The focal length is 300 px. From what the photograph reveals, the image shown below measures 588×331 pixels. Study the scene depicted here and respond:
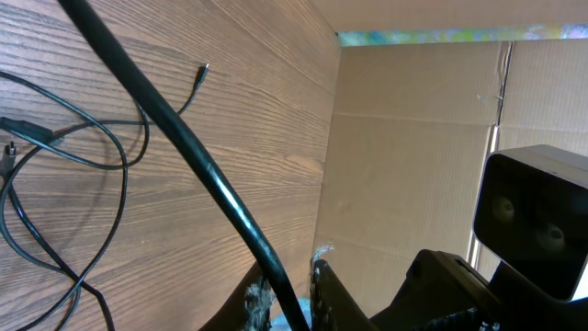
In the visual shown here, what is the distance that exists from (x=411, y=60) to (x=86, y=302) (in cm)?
88.9

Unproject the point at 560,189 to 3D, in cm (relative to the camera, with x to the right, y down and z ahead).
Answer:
(8.2, 0.7, 9.1)

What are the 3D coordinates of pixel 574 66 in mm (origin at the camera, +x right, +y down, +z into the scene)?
(647, -230, 686)

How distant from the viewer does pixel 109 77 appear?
1.084ft

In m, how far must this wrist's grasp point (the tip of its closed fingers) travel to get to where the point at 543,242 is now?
0.084

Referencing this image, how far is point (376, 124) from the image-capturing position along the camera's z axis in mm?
876

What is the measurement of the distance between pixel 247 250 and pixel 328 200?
371 millimetres

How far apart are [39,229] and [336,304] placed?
0.349 meters

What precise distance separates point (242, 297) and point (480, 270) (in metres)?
0.855

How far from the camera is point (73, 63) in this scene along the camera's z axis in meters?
0.297

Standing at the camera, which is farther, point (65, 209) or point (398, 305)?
point (65, 209)

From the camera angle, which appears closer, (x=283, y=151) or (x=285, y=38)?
(x=285, y=38)

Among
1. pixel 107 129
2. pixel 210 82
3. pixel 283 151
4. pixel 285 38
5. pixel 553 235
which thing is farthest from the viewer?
pixel 283 151

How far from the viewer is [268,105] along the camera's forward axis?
619mm

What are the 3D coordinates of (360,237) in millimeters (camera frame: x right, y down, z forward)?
(192, 210, 877)

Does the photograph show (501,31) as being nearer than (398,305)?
No

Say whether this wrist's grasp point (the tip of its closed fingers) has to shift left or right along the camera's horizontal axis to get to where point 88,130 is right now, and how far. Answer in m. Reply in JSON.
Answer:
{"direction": "left", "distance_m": 0.221}

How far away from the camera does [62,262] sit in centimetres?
31.4

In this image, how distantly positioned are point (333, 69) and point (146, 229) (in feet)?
2.308

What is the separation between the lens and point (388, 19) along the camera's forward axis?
776 mm

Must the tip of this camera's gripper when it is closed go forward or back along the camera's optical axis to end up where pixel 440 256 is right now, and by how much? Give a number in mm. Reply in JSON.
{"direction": "forward", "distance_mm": 47}

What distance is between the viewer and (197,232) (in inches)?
19.08

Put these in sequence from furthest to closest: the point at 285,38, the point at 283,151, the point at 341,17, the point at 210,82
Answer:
the point at 341,17 > the point at 283,151 > the point at 285,38 > the point at 210,82

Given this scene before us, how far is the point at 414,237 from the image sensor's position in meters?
0.811

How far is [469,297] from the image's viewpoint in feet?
0.388

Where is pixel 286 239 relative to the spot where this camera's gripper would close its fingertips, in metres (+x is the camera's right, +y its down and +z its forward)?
(-0.022, 0.156, 0.677)

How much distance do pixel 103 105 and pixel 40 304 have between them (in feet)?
0.708
